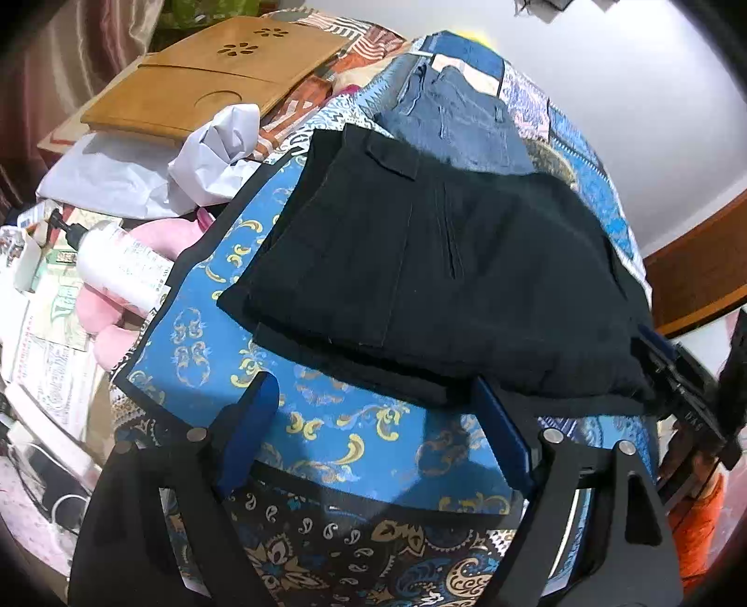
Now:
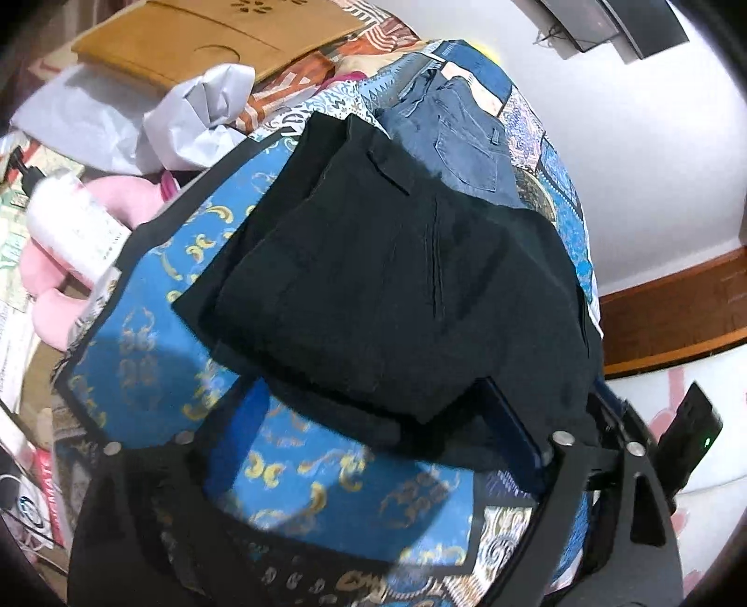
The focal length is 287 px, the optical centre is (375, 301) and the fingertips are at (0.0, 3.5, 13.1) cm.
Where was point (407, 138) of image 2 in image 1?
[410, 134]
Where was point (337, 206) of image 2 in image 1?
[343, 202]
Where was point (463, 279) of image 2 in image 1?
[479, 244]
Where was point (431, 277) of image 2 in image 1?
[447, 247]
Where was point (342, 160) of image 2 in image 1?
[344, 163]
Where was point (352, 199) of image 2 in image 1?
[358, 191]
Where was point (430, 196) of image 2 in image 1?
[436, 180]
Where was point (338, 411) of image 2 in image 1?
[368, 371]
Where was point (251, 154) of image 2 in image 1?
[268, 175]
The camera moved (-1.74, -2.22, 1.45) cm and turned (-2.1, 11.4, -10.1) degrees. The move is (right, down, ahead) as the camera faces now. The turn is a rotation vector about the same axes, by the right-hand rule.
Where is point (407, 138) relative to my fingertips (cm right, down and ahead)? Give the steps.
In image 1: (410, 134)
Lens distortion: too large to triangulate
Estimated depth ≈ 27.2 cm
Right of the camera ≈ 3.5 cm
Down from the camera ≈ -17.5 cm
From the fingertips = (right, down, depth) - fingertips = (3.5, -17.5, 27.2) - (0.0, 3.5, 13.1) = (3.5, -21.0, 14.1) cm
Would the fingertips close on that exact spot? no
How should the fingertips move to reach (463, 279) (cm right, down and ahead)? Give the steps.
In image 1: (479, 244)
Lens distortion: too large to triangulate
Estimated depth ≈ 16.8 cm
Right of the camera = (x - centre x) × depth / focal length = (463 - 375) × 16.8 / 287 = 5.2 cm
Down from the camera = (y - centre y) × depth / focal length = (279 - 301) × 16.8 / 287 = -1.3 cm
From the fingertips = (right, down, depth) - fingertips = (5.2, -1.3, 16.8) - (0.0, 3.5, 13.1) = (5.2, -4.8, 3.7) cm
Would the fingertips close on that exact spot? no
